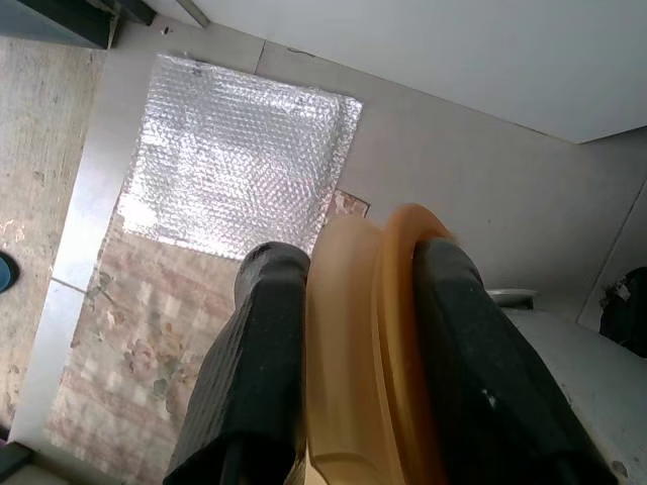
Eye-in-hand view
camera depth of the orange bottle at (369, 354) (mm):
70
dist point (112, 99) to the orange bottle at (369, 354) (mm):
733
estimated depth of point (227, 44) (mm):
611
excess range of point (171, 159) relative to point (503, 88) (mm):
165
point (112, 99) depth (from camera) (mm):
660
